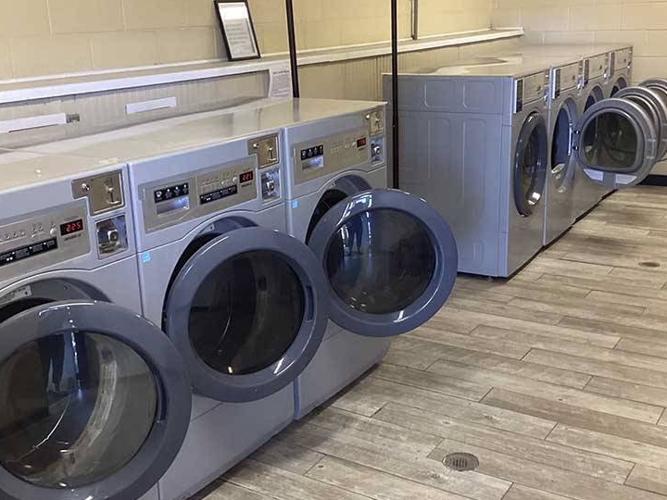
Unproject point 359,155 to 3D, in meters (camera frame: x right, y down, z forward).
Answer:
(0.10, -0.35, 2.91)

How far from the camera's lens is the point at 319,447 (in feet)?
8.98

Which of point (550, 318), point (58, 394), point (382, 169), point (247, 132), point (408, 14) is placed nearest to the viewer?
point (58, 394)

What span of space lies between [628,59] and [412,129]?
2643 mm

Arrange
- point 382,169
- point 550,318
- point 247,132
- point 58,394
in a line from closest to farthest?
point 58,394, point 247,132, point 382,169, point 550,318

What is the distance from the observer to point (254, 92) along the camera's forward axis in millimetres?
3720

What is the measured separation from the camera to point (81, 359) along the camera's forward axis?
76.0 inches

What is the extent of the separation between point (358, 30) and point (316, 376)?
246 centimetres

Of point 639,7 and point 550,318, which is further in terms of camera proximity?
point 639,7

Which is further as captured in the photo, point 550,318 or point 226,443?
point 550,318

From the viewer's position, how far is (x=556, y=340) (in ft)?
11.6

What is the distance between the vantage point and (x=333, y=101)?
315cm

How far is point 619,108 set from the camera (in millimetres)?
4792

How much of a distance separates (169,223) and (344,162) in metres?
0.87

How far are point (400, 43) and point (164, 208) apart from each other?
3169 millimetres

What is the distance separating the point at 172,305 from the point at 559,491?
1.30 m

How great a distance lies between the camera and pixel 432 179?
4.24 meters

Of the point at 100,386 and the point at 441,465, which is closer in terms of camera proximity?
the point at 100,386

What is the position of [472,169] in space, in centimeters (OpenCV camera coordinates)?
(72, -41, 411)

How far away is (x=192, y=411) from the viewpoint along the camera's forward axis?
2.33 metres

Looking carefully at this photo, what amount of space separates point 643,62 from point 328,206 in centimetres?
413

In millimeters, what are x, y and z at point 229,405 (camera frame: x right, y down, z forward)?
(-325, 483, 2496)

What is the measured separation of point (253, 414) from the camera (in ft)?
8.57
